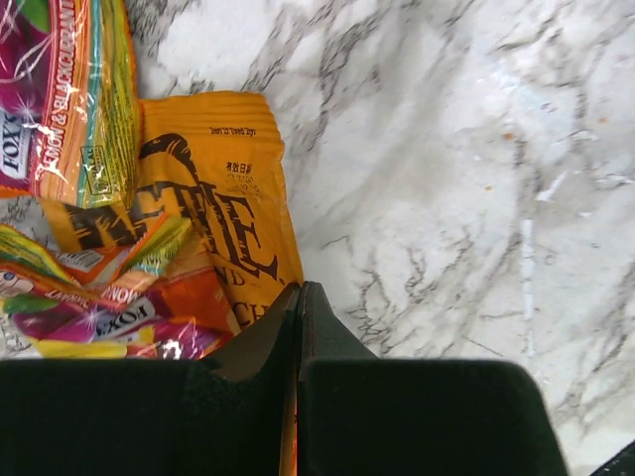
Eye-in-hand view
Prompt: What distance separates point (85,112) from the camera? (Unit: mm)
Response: 164 millimetres.

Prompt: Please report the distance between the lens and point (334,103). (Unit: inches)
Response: 7.5 inches.

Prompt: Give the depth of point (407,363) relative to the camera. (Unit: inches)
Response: 1.3 inches.

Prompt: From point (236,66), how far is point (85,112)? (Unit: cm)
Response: 7.0 centimetres.

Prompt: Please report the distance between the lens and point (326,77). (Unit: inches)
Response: 7.4 inches.

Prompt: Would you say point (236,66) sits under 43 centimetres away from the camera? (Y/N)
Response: Y.

